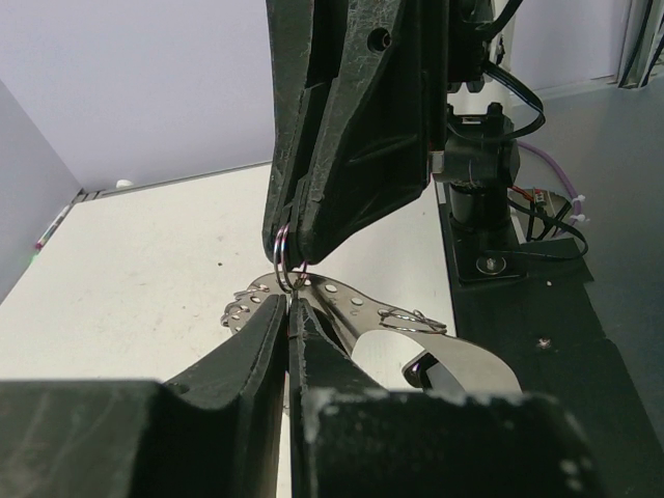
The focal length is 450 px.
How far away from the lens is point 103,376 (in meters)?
0.53

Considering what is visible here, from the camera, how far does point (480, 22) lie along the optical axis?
0.29 meters

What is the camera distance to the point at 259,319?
0.12 metres

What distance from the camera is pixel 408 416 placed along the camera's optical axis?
32mm

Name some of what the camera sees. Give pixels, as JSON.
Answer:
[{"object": "keyring", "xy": [411, 323]}, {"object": "small wire ring", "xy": [282, 258]}]

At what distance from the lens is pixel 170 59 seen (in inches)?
29.63

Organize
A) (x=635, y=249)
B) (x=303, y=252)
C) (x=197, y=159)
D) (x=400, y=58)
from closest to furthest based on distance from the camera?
(x=303, y=252), (x=400, y=58), (x=635, y=249), (x=197, y=159)

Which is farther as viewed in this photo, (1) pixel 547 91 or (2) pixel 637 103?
(1) pixel 547 91

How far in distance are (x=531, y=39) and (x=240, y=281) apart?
1.851 feet

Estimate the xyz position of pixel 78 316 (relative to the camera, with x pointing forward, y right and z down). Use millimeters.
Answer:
(626, -368, 99)

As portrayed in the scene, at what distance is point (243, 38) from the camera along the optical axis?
0.72 metres

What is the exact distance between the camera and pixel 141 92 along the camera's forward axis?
79.7cm

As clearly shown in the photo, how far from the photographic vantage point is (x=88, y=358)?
56.1 cm

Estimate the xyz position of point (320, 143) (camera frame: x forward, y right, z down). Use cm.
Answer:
(15.0, -0.4, -3.5)

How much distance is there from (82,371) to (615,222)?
657 mm

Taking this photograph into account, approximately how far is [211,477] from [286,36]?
0.16 metres

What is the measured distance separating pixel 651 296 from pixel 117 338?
60.4cm

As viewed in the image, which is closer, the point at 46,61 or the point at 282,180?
the point at 282,180
